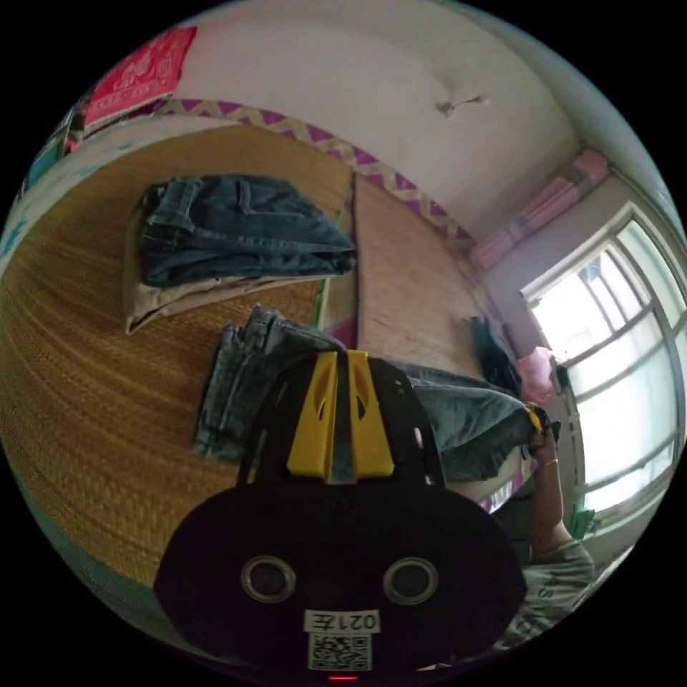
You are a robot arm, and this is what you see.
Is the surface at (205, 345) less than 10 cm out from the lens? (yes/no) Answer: no
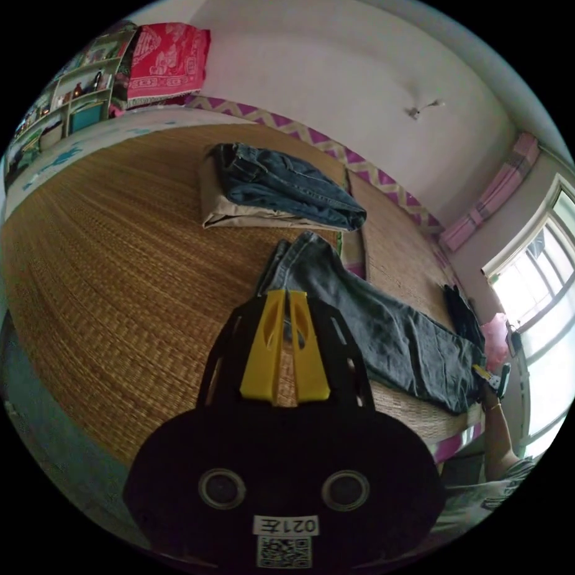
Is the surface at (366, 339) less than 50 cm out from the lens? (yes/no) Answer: yes
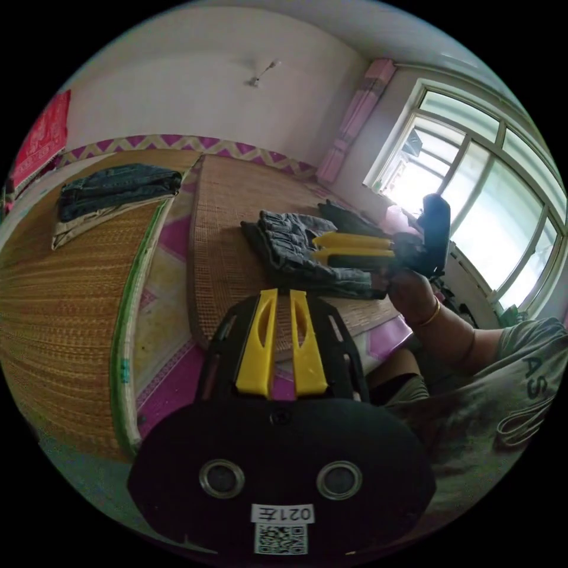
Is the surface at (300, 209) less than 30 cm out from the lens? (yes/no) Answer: no
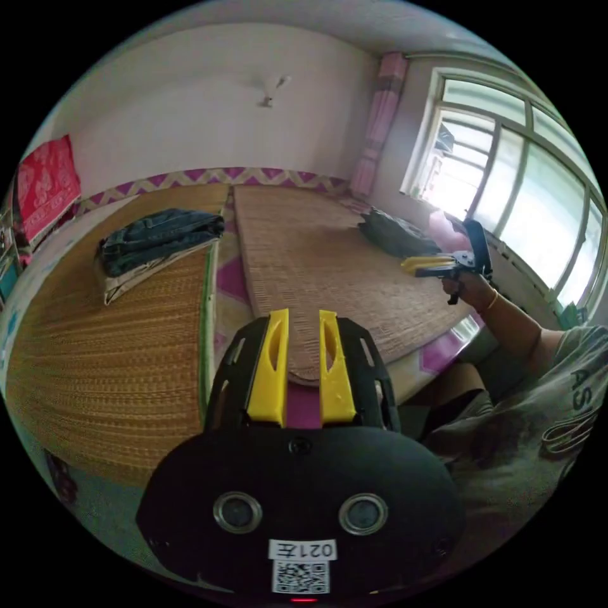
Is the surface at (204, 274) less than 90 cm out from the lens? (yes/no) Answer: yes
